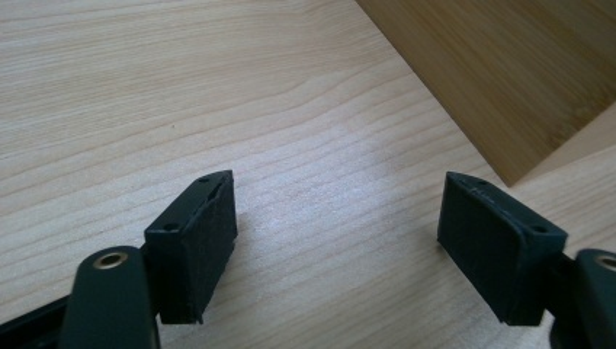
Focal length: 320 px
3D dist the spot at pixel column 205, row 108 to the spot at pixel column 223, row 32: 2.0 in
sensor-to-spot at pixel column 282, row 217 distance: 4.3 in
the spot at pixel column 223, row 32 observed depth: 6.1 in
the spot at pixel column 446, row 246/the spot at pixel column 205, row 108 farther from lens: The spot at pixel column 205, row 108
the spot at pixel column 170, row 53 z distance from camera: 5.8 in
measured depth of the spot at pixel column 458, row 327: 3.7 in
